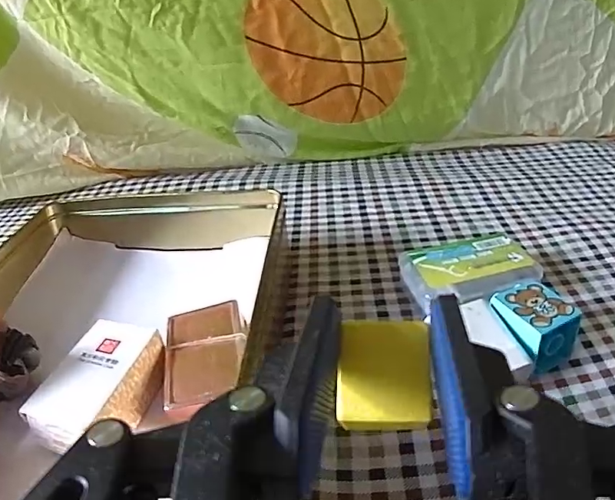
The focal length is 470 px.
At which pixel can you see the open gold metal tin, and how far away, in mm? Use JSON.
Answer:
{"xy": [213, 204], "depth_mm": 327}

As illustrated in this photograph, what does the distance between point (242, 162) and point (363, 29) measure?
0.19 metres

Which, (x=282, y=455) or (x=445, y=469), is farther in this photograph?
(x=445, y=469)

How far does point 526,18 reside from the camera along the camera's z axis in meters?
0.40

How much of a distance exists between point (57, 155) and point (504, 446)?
51.0cm

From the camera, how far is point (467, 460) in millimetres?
71

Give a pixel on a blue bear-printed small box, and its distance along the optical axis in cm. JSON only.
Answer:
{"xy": [539, 319], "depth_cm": 20.4}

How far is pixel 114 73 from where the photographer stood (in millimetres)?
413

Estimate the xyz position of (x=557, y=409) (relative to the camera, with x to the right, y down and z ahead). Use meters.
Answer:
(0.043, 0.030, 0.071)

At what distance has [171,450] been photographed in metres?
0.08

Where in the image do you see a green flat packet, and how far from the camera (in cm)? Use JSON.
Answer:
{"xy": [466, 262], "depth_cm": 26.5}

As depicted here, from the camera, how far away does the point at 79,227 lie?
34.6cm

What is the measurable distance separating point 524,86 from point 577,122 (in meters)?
0.09

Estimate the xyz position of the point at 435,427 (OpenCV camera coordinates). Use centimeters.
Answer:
(5.5, 8.2, 19.6)

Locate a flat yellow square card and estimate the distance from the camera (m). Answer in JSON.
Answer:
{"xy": [383, 373], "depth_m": 0.124}

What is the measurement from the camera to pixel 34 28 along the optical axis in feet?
1.24

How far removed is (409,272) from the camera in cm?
27.1

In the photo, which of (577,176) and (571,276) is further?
(577,176)

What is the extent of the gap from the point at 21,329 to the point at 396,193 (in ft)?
1.06

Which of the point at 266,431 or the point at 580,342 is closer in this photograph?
the point at 266,431

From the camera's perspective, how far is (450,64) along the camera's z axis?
0.42 m

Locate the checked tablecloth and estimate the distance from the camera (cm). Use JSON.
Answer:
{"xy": [589, 204], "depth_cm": 35.9}
